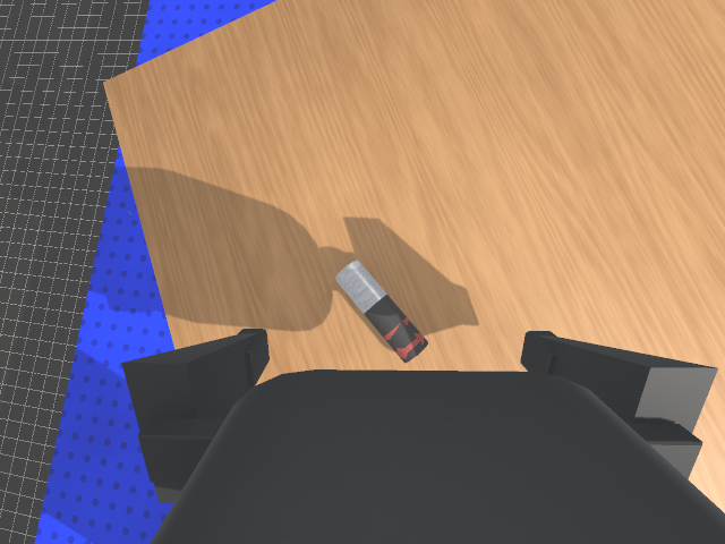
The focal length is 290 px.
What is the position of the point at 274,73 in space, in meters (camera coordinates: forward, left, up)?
(0.164, 0.049, 0.112)

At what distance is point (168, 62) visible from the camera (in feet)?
0.568

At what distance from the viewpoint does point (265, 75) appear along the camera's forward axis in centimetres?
16.4

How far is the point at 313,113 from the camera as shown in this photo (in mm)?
158

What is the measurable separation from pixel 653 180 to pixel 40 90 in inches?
72.00

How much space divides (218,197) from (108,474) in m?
0.153

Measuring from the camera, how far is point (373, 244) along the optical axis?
14.6 centimetres

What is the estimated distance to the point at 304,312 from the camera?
0.479 ft

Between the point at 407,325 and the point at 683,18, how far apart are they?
201mm

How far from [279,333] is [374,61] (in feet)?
0.503

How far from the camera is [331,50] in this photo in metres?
0.161

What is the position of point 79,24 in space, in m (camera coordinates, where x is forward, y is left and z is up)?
(1.144, 1.112, 0.973)

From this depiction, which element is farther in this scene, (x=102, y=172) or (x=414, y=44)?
(x=102, y=172)

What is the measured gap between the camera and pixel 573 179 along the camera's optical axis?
0.455ft

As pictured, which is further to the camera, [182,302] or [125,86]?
[125,86]

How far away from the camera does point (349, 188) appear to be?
0.151m

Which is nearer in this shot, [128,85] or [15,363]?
[128,85]
